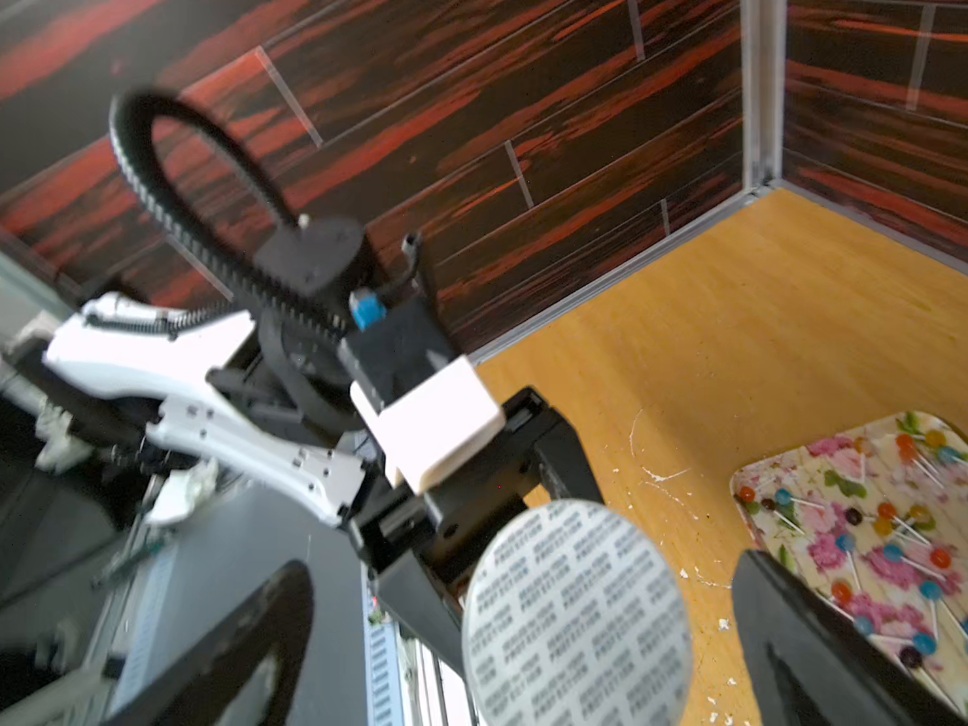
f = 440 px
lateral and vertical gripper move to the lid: 14mm right, 14mm down
